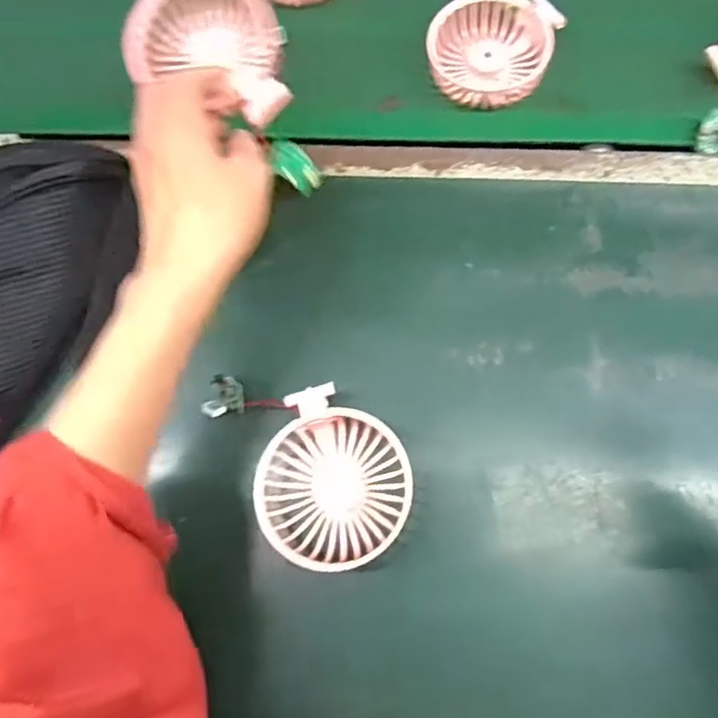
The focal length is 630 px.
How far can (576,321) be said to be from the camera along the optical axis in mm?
400

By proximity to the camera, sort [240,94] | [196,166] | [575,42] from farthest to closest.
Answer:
[575,42] → [240,94] → [196,166]

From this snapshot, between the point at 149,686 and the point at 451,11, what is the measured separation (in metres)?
0.472

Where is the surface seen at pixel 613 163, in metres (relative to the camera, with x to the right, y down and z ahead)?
(0.185, -0.143, 0.434)

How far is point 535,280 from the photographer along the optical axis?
1.344ft

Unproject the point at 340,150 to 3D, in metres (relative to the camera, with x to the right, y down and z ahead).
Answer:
(-0.012, -0.159, 0.464)

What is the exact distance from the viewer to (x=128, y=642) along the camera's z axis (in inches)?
11.40

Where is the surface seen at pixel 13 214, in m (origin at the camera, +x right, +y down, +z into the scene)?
(-0.214, -0.092, 0.402)

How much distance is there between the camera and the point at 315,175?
0.412 metres

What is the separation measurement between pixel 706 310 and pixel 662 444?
0.313 ft

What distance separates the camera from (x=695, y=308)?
0.401 metres

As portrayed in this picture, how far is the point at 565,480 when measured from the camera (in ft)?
1.270

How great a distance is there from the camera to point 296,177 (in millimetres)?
405

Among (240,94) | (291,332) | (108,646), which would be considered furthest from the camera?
(291,332)

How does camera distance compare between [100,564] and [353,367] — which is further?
[353,367]

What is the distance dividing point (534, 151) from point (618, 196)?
0.224 feet

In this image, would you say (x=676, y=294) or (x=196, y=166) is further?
(x=676, y=294)

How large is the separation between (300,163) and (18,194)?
177mm

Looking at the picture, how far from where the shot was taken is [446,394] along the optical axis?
40.6 centimetres

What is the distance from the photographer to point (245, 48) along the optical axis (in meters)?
0.387

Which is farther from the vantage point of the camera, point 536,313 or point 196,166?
point 536,313

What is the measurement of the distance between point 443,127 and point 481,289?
145 mm

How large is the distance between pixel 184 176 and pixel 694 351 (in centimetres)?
32.7
